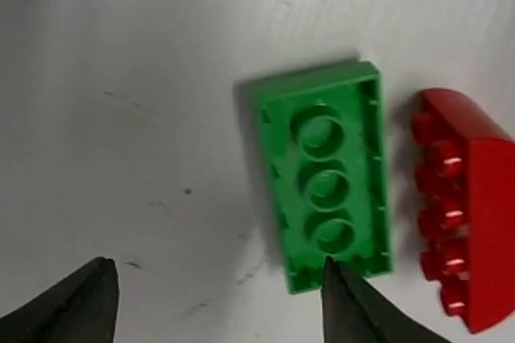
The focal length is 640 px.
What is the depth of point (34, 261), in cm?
18.5
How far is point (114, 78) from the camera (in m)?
0.159
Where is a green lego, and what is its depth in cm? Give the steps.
Location: (321, 130)
Edges: (269, 187), (386, 165)
Size in pixels = √((386 − 269)² + (187 − 165)²) = 119 px
Actual size ≈ 3.2 cm
Depth = focal length × actual size ÷ size in pixels = 640 × 3.2 ÷ 119 = 17.2 cm
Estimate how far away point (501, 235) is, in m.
0.162
